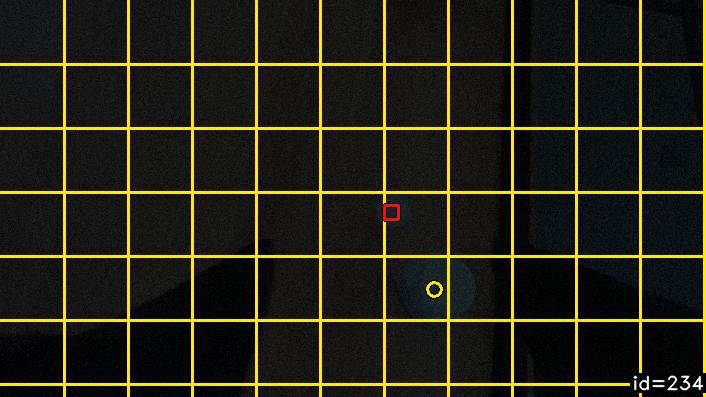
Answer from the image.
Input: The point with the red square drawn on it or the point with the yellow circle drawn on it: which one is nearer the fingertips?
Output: The point with the yellow circle drawn on it
